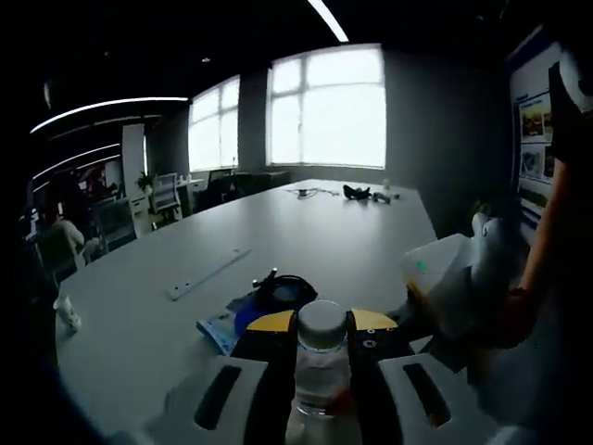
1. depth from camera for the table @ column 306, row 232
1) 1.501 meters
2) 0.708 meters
2
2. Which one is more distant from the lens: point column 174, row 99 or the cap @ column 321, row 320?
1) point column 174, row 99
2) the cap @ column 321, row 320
1
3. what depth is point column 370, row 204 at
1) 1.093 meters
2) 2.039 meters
1
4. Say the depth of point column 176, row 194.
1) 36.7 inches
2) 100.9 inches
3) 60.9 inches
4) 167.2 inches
2
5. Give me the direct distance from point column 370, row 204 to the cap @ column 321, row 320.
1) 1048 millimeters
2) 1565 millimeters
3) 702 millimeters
1
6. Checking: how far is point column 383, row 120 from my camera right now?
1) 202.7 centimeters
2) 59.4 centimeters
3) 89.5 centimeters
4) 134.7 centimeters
1
